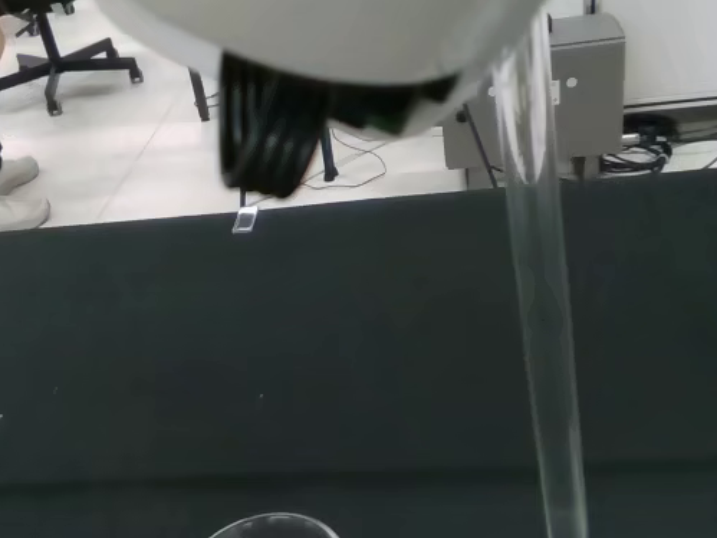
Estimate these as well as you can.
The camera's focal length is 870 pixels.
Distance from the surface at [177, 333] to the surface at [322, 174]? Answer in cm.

~196.0cm.

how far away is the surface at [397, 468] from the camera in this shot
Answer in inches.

~19.9in.

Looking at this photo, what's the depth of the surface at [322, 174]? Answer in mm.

~2583mm.

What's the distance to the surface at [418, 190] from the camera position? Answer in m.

~2.429m.

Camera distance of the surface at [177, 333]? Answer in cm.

~65.1cm.

